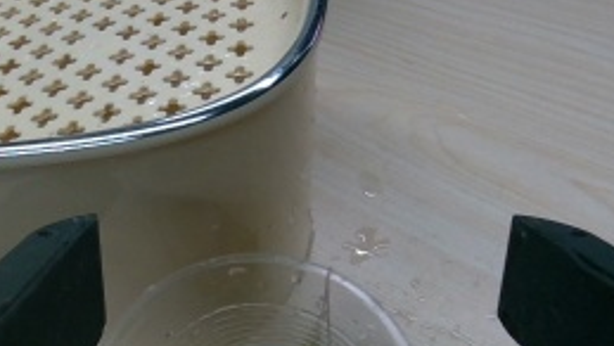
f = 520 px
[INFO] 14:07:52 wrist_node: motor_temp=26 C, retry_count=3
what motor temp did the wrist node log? 26 C
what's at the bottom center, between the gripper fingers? A clear, see-through cup
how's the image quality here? Soft and low-res, a bit blurry
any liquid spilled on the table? Yes, there are droplets and a small splash on the tabletop.
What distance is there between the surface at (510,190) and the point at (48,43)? 0.209 m
